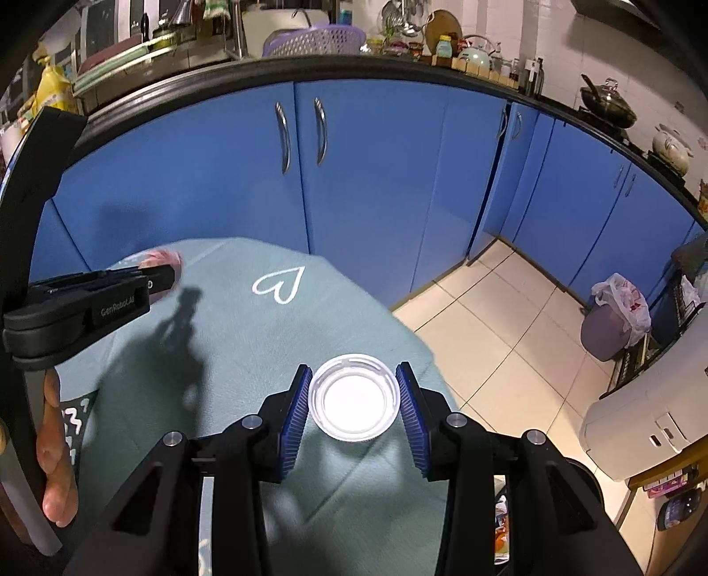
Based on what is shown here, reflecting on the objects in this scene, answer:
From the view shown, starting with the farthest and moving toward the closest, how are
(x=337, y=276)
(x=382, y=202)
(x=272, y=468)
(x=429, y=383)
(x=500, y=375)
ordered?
(x=500, y=375) > (x=382, y=202) > (x=337, y=276) > (x=429, y=383) > (x=272, y=468)

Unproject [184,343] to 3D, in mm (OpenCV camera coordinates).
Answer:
(-136, 34, 188)

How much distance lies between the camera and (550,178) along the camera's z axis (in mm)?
877

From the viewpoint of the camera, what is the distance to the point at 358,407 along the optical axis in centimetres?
10.9

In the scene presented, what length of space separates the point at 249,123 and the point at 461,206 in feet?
2.393

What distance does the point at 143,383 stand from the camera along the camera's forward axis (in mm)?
160

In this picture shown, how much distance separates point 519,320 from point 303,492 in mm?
1093

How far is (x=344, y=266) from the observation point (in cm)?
63.9

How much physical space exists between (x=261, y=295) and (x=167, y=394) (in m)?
0.114

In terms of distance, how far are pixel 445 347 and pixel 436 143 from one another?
0.639m

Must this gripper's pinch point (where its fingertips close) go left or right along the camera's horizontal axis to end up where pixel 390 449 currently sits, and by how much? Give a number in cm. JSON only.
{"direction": "right", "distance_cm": 2.1}

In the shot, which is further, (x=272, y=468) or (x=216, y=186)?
(x=216, y=186)

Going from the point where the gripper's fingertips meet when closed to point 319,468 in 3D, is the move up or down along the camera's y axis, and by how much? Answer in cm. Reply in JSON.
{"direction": "down", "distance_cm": 5.9}

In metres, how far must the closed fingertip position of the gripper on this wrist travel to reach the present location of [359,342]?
0.065

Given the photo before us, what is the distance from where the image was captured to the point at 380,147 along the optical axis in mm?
467

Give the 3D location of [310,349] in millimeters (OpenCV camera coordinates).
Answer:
(-30, 34, 189)

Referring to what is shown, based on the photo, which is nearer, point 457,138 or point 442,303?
point 457,138

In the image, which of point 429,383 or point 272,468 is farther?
point 429,383

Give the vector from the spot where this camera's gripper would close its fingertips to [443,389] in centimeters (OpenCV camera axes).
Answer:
(5.9, 2.2, 3.9)

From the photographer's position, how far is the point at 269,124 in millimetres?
317

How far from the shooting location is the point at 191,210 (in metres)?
0.325

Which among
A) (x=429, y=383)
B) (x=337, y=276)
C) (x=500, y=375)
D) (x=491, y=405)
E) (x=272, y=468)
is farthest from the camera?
(x=500, y=375)

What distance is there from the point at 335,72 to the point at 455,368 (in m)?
0.853

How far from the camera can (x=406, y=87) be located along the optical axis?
39.6 cm

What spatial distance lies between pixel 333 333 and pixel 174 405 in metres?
0.131

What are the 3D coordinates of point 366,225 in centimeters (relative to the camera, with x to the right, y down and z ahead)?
(3.0, -16.9, 59.5)

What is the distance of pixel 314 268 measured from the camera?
0.810ft
